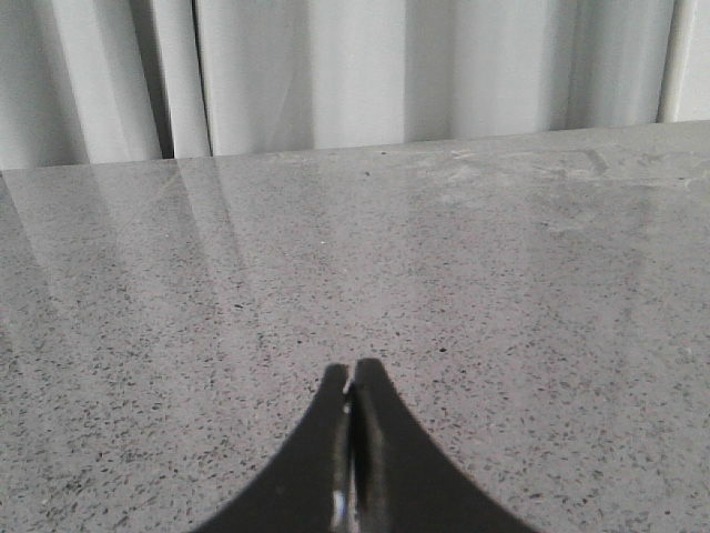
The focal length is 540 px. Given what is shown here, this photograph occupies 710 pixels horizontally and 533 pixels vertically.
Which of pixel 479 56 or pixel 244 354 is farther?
pixel 479 56

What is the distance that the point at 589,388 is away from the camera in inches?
9.48

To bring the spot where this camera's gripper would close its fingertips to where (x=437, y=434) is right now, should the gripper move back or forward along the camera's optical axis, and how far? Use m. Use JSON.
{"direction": "forward", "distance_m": 0.105}

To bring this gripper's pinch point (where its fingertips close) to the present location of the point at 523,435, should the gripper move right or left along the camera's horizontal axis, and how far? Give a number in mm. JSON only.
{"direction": "right", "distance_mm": 65}

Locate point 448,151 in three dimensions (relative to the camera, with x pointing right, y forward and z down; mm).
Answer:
(108, 604, -113)

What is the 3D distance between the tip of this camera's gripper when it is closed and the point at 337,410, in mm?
27

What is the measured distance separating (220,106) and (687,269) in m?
0.492

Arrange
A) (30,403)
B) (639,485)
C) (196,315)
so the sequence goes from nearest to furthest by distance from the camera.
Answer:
(639,485) → (30,403) → (196,315)

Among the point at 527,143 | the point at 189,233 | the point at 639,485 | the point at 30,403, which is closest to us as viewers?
the point at 639,485

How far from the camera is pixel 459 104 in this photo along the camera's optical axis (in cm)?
64.1

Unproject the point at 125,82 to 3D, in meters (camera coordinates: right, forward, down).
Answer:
(-0.252, 0.615, -0.191)

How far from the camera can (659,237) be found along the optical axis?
37.1 cm

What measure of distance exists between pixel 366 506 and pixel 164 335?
0.238 m

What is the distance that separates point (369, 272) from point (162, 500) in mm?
190

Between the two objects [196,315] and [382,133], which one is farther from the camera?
[382,133]

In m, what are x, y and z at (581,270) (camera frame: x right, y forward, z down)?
(0.141, 0.337, 0.010)

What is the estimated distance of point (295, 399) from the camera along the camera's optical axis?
247 millimetres

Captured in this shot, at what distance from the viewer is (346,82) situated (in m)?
0.625

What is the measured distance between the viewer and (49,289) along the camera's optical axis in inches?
14.37

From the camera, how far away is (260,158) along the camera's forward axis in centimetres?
63.3

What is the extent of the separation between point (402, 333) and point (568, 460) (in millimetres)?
104

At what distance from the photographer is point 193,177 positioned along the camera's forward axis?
580 mm

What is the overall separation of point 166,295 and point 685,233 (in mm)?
345

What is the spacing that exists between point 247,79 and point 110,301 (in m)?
0.360

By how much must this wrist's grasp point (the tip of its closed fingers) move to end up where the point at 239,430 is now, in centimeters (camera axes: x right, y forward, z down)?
(-5.0, 11.6, 4.3)

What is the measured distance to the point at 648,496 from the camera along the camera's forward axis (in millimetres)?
190

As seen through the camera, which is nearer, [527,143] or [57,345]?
[57,345]
